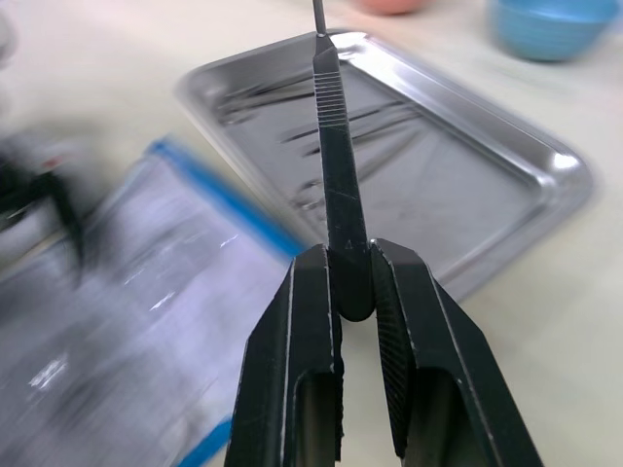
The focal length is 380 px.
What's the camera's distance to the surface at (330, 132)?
12.1 centimetres

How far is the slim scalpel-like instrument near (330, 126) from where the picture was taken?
12.2 centimetres

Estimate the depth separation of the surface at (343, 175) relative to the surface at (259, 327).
4.2 centimetres

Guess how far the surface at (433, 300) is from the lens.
6.8 centimetres

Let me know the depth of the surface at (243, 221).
22.2 centimetres

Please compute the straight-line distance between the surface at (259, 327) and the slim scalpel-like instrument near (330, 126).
7.6 centimetres

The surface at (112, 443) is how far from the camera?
15.7 centimetres

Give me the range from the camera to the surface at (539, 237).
22.4 centimetres

